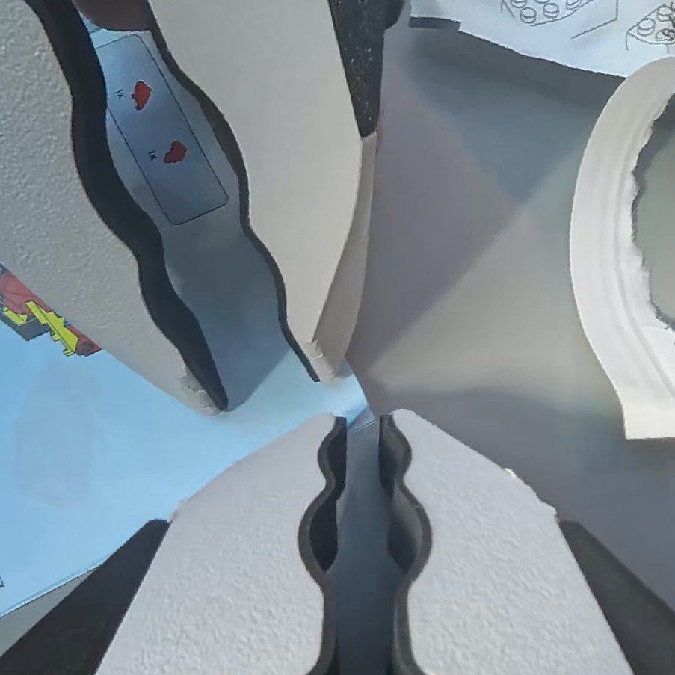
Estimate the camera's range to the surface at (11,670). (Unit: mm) Approx. 65 mm
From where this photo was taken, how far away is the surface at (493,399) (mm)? Approx. 154 mm
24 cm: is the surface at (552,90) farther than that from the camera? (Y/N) N
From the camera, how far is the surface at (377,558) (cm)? Approx. 13.6 cm
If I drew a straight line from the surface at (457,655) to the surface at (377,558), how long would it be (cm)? Approx. 7.3 cm
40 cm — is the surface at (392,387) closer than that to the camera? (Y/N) Y
